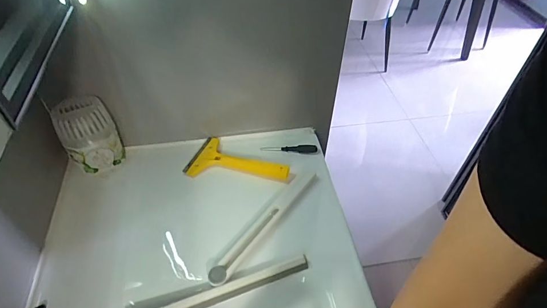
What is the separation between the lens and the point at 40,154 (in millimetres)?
628

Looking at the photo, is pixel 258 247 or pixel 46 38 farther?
pixel 258 247

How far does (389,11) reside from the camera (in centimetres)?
174.2

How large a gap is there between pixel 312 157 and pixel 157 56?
351 mm

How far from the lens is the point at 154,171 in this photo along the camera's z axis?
70.0cm

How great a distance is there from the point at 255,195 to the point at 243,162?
0.223 feet

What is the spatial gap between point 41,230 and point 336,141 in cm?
153.4

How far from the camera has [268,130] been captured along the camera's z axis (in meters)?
0.769

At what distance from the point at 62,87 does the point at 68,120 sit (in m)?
0.068

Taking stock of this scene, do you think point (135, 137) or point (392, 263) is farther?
point (392, 263)

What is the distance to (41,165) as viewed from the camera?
2.064ft

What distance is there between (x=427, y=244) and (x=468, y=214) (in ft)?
4.353

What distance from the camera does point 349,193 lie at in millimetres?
1961

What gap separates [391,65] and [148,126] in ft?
6.090

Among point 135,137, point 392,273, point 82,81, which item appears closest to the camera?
point 82,81

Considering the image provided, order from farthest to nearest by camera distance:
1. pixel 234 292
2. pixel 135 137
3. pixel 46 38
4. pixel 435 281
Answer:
pixel 135 137
pixel 234 292
pixel 46 38
pixel 435 281

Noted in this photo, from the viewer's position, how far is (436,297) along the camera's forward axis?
281 millimetres

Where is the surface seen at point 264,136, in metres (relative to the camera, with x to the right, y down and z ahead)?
(-0.018, -0.037, 0.767)

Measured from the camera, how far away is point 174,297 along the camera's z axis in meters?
0.548

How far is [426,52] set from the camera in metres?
2.321

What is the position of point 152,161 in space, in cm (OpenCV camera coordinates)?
(-23.7, 1.4, 70.6)

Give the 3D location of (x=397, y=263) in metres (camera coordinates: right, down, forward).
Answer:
(0.497, 0.439, 1.428)

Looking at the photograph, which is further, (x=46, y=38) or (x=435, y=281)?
(x=46, y=38)
